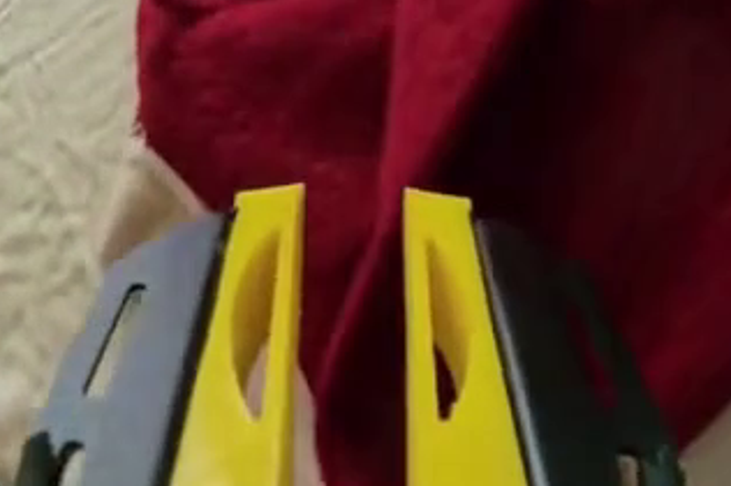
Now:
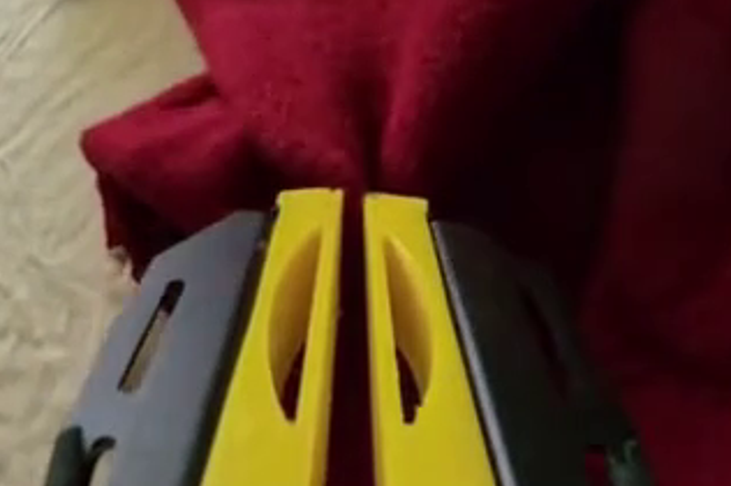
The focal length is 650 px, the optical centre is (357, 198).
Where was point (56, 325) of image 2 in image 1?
[80, 196]
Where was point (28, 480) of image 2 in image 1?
[40, 329]
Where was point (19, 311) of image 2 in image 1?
[46, 187]
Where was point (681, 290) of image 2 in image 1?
[592, 161]
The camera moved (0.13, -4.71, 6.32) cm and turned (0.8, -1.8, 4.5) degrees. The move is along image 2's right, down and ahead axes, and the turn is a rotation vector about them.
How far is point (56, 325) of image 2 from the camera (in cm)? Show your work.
Same point in image 1: (80, 196)
Lens distortion: too large to triangulate
Depth by eye ~ 30.1 cm
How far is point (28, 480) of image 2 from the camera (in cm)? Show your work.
Same point in image 1: (40, 329)
Lens distortion: too large to triangulate
Depth by eye ~ 27.6 cm
